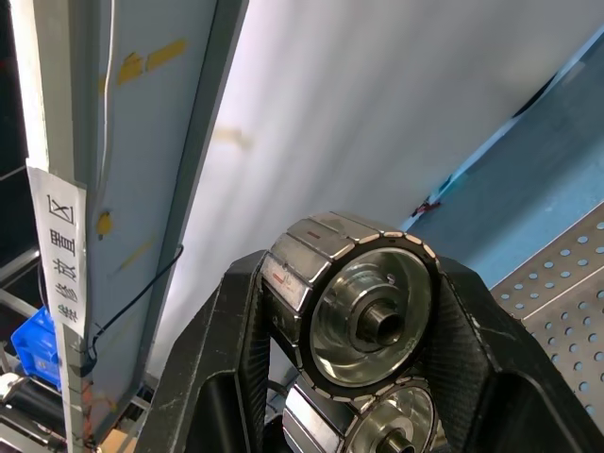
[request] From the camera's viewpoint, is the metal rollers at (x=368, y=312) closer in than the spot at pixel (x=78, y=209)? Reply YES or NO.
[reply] YES
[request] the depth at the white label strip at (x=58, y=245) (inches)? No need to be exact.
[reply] Approximately 16 inches.
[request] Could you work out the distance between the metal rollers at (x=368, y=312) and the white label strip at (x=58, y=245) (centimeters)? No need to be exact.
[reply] 43 centimeters or so.
